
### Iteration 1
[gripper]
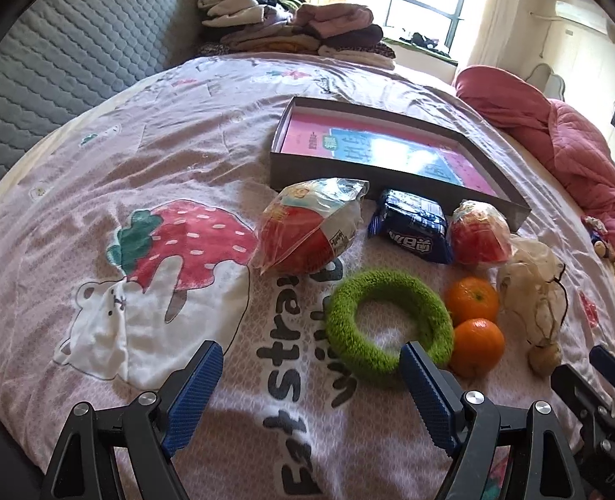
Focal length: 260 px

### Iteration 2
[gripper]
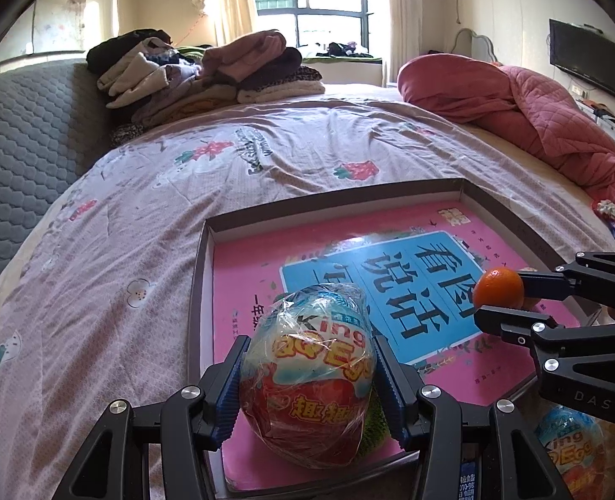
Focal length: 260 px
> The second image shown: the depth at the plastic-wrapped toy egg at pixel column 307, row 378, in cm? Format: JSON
{"estimate_cm": 7.7}
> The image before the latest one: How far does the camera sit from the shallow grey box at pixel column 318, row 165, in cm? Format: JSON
{"estimate_cm": 21.7}
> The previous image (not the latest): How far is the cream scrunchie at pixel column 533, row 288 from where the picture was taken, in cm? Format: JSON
{"estimate_cm": 13.9}
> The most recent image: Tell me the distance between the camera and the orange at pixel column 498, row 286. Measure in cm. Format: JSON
{"estimate_cm": 12.9}
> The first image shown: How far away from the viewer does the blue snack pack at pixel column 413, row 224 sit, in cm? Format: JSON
{"estimate_cm": 17.5}
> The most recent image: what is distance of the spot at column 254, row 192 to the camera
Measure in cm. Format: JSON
{"estimate_cm": 32.7}
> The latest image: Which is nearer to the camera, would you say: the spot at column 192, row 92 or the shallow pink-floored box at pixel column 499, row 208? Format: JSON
{"estimate": "shallow pink-floored box at pixel column 499, row 208"}
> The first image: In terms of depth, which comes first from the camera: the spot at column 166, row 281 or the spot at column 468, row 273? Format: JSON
{"estimate": "spot at column 166, row 281"}
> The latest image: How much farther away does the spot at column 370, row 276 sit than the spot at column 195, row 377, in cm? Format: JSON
{"estimate_cm": 7.8}
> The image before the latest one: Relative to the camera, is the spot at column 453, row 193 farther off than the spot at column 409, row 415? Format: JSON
{"estimate": true}
